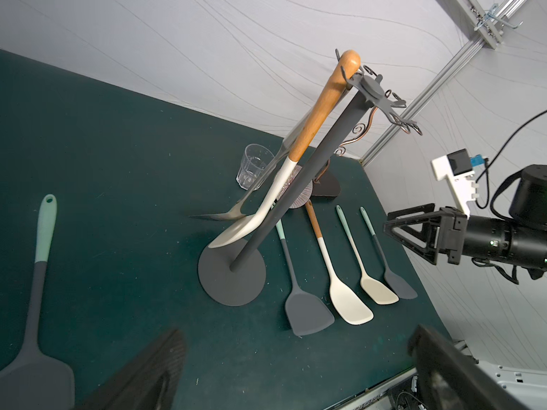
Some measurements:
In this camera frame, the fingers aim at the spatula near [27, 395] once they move down.
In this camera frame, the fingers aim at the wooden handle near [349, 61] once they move up.
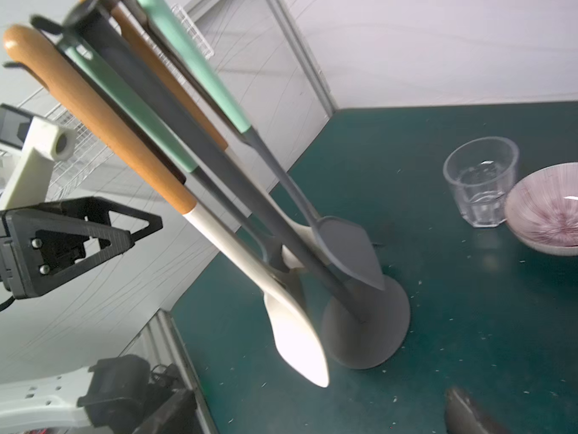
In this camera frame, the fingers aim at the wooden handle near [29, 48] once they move up.
